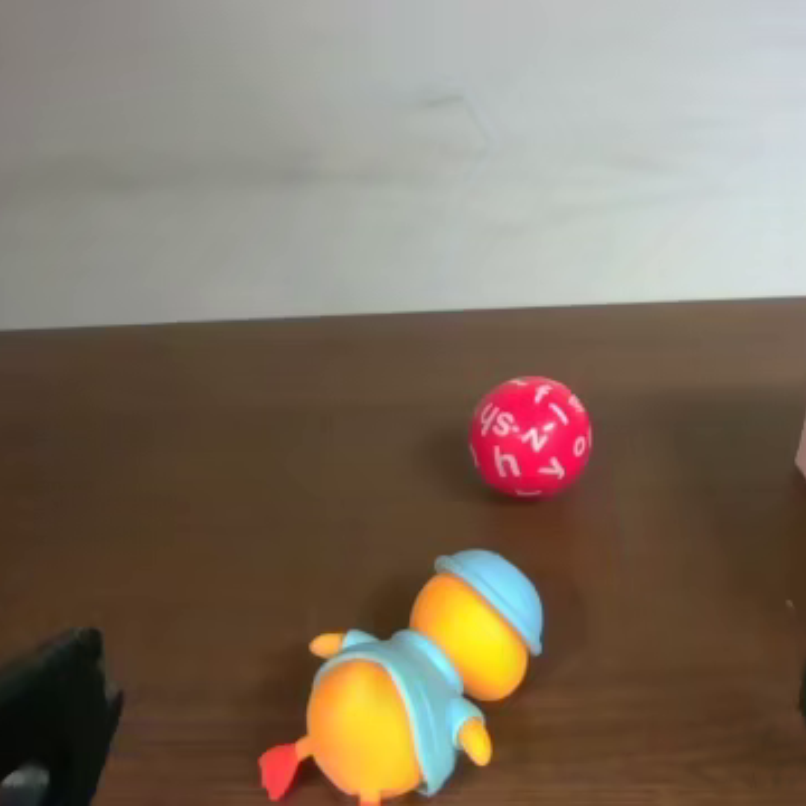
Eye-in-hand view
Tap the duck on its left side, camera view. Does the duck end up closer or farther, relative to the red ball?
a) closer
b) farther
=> a
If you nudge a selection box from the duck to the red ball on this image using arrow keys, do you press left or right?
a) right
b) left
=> a
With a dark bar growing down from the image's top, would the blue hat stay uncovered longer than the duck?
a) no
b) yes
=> a
